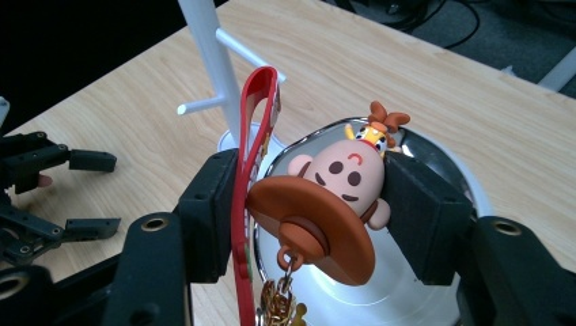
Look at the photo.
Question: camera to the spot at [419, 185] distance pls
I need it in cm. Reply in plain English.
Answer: The camera sees the spot at [419, 185] at a depth of 7.8 centimeters.

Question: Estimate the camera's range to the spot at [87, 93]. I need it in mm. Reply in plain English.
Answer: Relative to the camera, the spot at [87, 93] sits at a depth of 401 millimeters.

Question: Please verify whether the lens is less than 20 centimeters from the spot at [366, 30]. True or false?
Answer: false

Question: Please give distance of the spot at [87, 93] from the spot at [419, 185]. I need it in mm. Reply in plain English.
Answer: The spot at [87, 93] and the spot at [419, 185] sit about 458 millimeters from each other.

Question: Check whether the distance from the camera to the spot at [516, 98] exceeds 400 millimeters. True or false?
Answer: false

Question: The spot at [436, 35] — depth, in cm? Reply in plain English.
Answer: The spot at [436, 35] has a depth from the camera of 129.7 centimeters.

